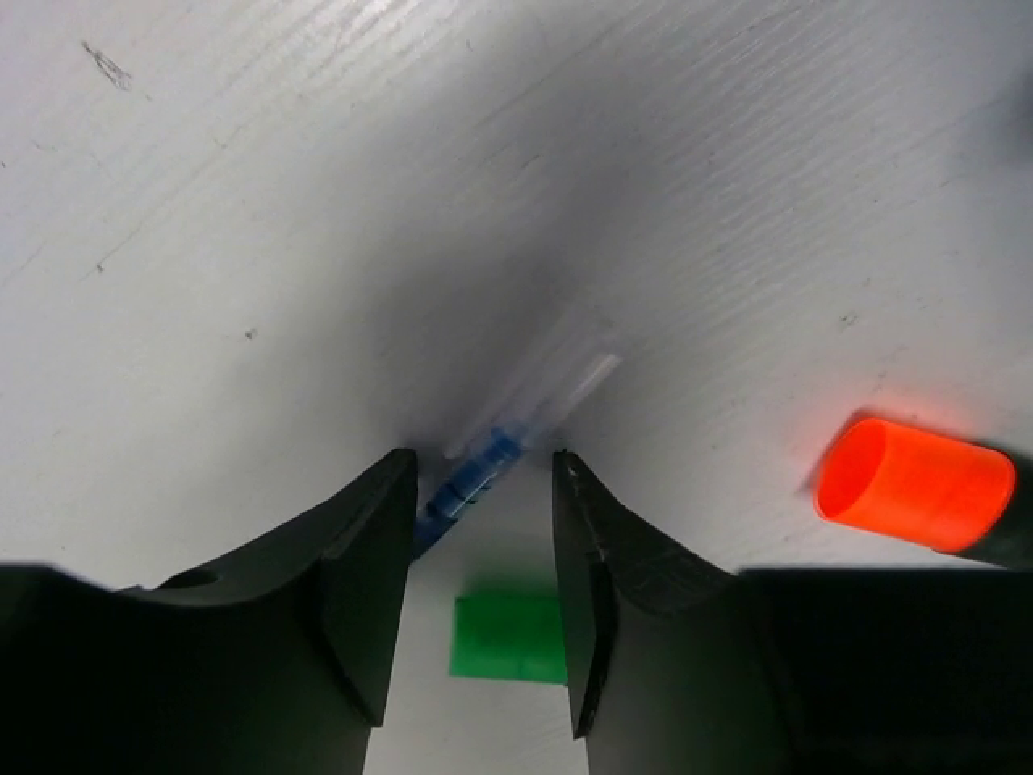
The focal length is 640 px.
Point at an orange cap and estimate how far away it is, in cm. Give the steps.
Position in the image: (933, 491)
Endpoints: (900, 538), (930, 432)
Apparent span = sqrt((930 - 900)^2 + (538 - 432)^2) = 110 px
Actual span: about 2.4 cm
Distance from the camera = focal length * actual span / apparent span = 640 * 2.4 / 110 = 14.0 cm
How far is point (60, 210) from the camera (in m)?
0.121
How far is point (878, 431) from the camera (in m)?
0.133
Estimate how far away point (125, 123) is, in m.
0.113
